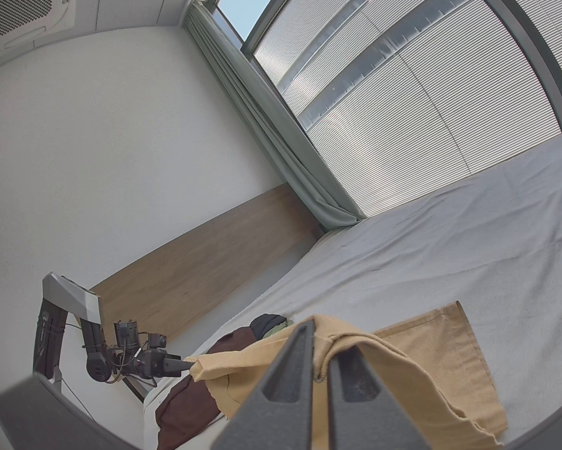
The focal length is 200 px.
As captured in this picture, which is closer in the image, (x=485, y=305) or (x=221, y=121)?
(x=485, y=305)

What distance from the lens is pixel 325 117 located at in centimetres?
120.1

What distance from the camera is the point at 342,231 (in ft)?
4.049

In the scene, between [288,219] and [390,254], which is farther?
[288,219]

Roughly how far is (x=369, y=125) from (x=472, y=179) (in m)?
0.640

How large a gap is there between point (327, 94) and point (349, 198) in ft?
2.245

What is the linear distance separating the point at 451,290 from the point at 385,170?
936 millimetres

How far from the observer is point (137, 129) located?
1.074m

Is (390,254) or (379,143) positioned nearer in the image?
(390,254)

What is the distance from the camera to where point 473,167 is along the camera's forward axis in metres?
0.728

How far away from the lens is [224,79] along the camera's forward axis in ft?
4.522

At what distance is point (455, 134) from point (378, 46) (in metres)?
0.639

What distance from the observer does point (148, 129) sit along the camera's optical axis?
1.110 m

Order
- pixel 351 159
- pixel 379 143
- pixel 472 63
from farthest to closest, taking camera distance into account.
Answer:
pixel 351 159 > pixel 379 143 > pixel 472 63

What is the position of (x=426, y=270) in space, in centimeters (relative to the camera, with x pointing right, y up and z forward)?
(34.4, -11.4, 40.8)

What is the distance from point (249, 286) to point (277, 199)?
1.979 ft

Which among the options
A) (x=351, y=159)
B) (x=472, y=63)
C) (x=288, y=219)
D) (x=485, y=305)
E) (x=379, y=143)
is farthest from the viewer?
(x=288, y=219)

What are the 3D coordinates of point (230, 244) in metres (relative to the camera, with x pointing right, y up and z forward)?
(-0.281, -0.106, 1.146)

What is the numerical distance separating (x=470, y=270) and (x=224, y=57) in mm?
1894

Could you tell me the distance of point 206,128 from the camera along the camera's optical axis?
51.73 inches

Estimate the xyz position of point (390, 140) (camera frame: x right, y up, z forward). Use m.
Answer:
(0.597, 0.473, 0.979)

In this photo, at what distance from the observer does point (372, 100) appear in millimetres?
954

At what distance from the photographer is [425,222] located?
0.627 metres
